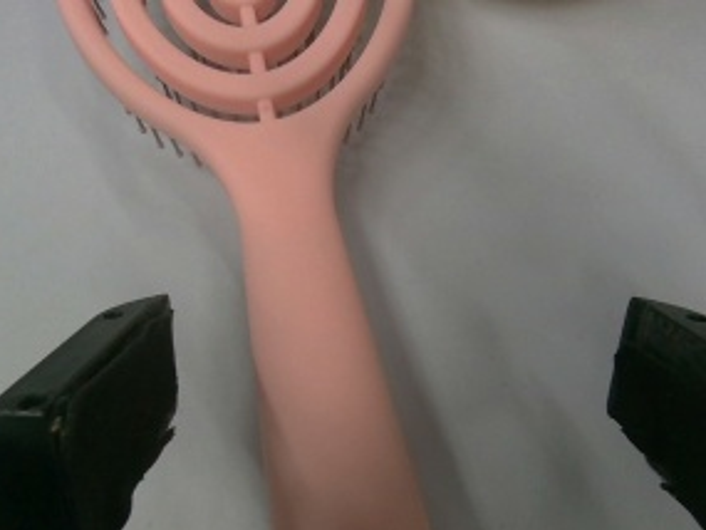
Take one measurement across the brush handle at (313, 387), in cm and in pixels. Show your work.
Physical span ≈ 2.2 cm
Endpoints: (261, 402), (383, 369)
Apparent span = √((383 − 261)² + (402 − 369)²) = 126 px
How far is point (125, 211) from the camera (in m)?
0.128
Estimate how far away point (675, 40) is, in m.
0.134
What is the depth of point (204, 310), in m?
0.123
